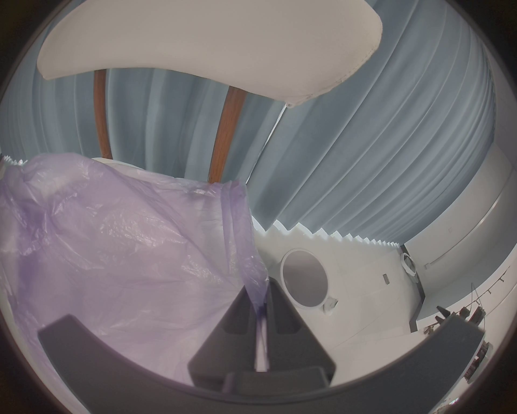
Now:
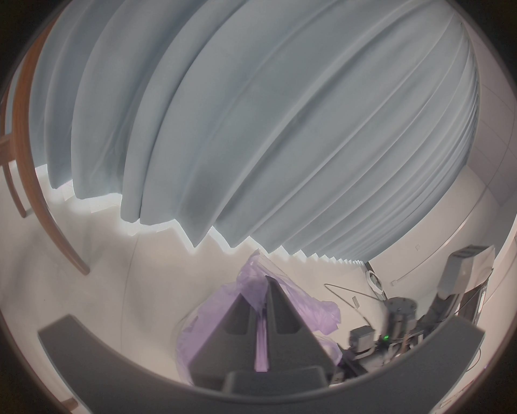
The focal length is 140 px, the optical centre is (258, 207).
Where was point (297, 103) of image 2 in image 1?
[326, 150]
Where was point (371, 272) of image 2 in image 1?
[406, 255]
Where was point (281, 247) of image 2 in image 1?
[321, 228]
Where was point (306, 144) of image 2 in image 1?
[333, 162]
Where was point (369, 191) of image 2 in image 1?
[386, 184]
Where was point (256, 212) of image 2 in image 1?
[304, 206]
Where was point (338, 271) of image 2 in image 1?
[370, 251]
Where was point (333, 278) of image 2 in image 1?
[366, 256]
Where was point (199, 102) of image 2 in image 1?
[274, 154]
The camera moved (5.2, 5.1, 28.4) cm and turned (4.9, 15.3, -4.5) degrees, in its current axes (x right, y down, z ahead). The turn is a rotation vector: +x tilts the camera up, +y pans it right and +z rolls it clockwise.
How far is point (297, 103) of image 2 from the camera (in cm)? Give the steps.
Same point in image 1: (326, 150)
Lens distortion: too large to triangulate
Depth by eye ≈ 22.3 cm
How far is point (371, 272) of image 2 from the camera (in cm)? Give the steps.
Same point in image 1: (406, 255)
Lens distortion: too large to triangulate
Depth by eye ≈ 169.4 cm
